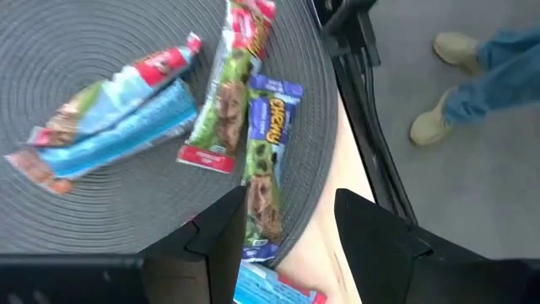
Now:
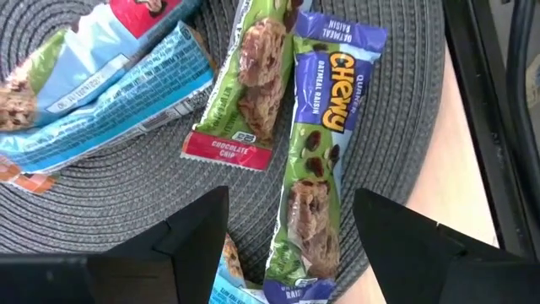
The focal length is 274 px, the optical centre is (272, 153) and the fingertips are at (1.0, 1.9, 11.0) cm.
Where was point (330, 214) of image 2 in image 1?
[273, 195]
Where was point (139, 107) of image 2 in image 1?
[149, 130]
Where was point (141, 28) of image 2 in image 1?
[154, 81]
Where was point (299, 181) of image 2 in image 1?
[253, 175]
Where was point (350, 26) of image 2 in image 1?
[282, 83]
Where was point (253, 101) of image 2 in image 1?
[224, 126]
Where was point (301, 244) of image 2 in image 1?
[255, 215]
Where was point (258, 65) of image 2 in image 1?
[227, 105]
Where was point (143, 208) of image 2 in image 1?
[142, 203]
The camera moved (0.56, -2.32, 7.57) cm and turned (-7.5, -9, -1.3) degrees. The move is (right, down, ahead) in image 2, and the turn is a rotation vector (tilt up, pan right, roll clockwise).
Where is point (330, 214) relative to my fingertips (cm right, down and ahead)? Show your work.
Match in image 1: (273, 195)
Lens distortion: small
Corrected for the turn = (273, 195) rotated by (7.5, 9, 1.3) degrees = (316, 160)
Shift in y = 160 - 214 = -54 px
Pixels from centre = 160 - 153 = 7 px
Depth = (focal length · move down - pixels from centre · move ahead) / shift = (274 · (-2.32) - 7 · 7.57) / (-54) = (-635.68 - 52.99) / (-54) = -688.67 / (-54) = 12.8 cm
Right of the camera = (x - centre x) · depth / focal length = (330 - 272) · 12.8 / 274 = 2.7 cm
Down from the camera = (y - centre y) · depth / focal length = (214 - 153) · 12.8 / 274 = 2.8 cm
From the fingertips = (right, down, depth) - fingertips = (2.7, 2.8, 12.8) - (1.0, 1.9, 11.0) = (1.7, 0.9, 1.8) cm
Between the fingers? maybe
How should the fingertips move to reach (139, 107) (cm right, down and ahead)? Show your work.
Match in image 1: (149, 130)
Lens distortion: small
Corrected for the turn = (149, 130) rotated by (7.5, 9, 1.3) degrees = (197, 93)
Shift in x = 197 - 139 = 58 px
Pixels from centre = 197 - 272 = -75 px
Depth = (focal length · move right - pixels from centre · move ahead) / shift = (274 · 0.56 - (-75) · 7.57) / 58 = (153.44 - (-567.75)) / 58 = 721.19 / 58 = 12.4 cm
Right of the camera = (x - centre x) · depth / focal length = (139 - 272) · 12.4 / 274 = -6.0 cm
Down from the camera = (y - centre y) · depth / focal length = (107 - 153) · 12.4 / 274 = -2.1 cm
From the fingertips = (right, down, depth) - fingertips = (-6.0, -2.1, 12.4) - (1.0, 1.9, 11.0) = (-7.0, -4.0, 1.4) cm
Between the fingers? no
